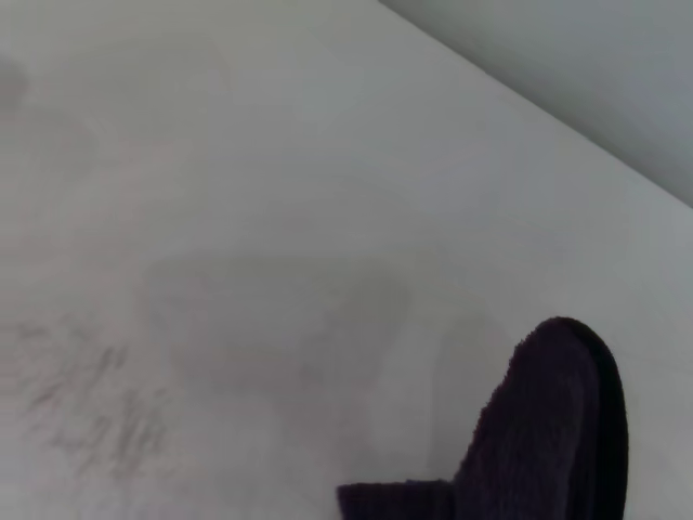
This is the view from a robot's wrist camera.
<question>How far does the spot at pixel (x=423, y=212) lie from the point of view of this shot (millimetres)? A rough figure will do.</question>
<answer>319mm</answer>
<question>Tell me the distance from the camera to the table at (x=271, y=163). (in millimetres) A rough figure will do.</question>
<answer>318mm</answer>
<question>Find the distance between the spot at pixel (x=52, y=499) and the table at (x=271, y=163). (in millimetres) A rough figure will do.</question>
<answer>171mm</answer>
<question>Guess how far the spot at pixel (x=161, y=43) is from the lens. (in millimetres) A rough figure will do.</question>
<answer>347mm</answer>
